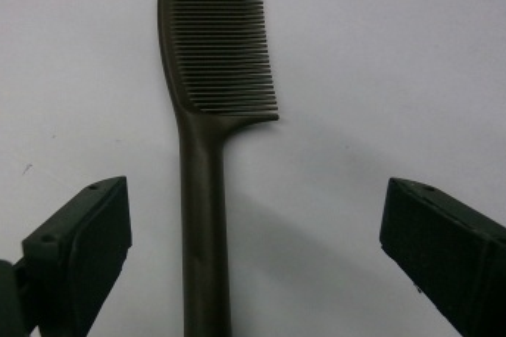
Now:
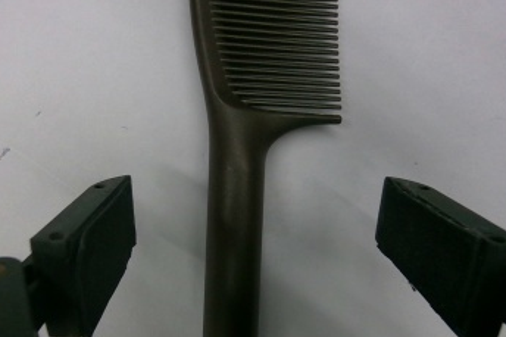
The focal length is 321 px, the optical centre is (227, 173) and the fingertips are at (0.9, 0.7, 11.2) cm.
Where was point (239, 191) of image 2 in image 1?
[203, 182]
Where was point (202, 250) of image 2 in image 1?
[180, 248]
